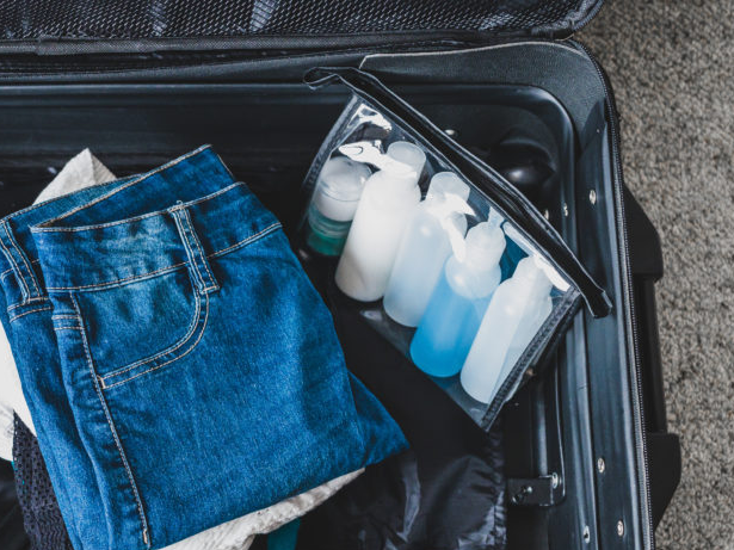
At what distance from the camera does the jean belt loop at pixel (193, 252) appear, in centimeters?
=> 95.7 cm
i need the depth for the bottle with white cap at pixel (381, 222)
Give it in centimeters.
=> 98.7 cm
Say the depth of the point at (301, 378). Give it in centimeters.
=> 93.8 cm
Which is closer to where the photo was taken from, the point at (642, 148) or the blue liquid bottle at pixel (458, 303)?
=> the blue liquid bottle at pixel (458, 303)
How far away from the viewer does the transparent zip pouch at pixel (439, 249) sit, in centimeters?
=> 98.6 cm
